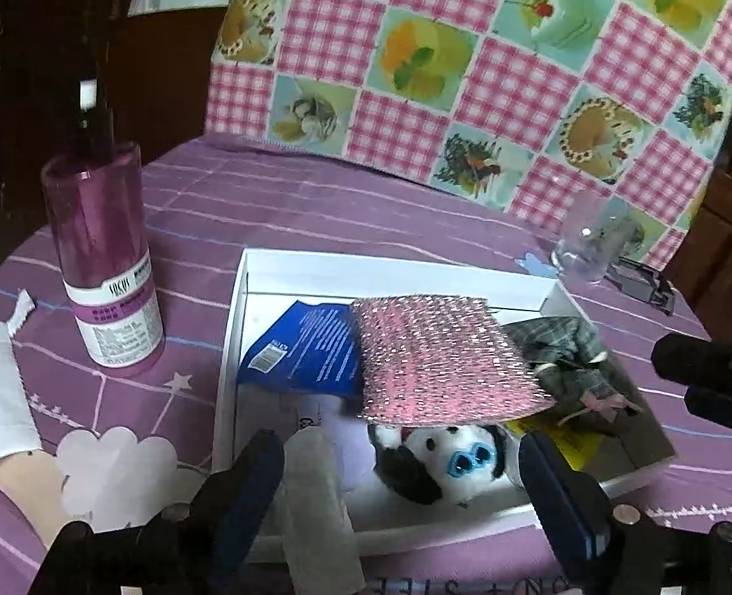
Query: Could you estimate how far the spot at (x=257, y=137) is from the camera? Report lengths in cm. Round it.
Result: about 54 cm
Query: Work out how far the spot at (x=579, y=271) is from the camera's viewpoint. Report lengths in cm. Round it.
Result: about 41 cm
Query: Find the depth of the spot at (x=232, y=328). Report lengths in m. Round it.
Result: about 0.20 m
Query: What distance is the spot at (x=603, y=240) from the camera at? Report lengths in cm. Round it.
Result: about 37 cm
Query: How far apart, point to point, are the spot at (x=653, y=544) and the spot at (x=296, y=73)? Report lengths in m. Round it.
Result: about 0.57 m
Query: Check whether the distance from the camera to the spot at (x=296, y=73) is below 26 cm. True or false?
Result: false
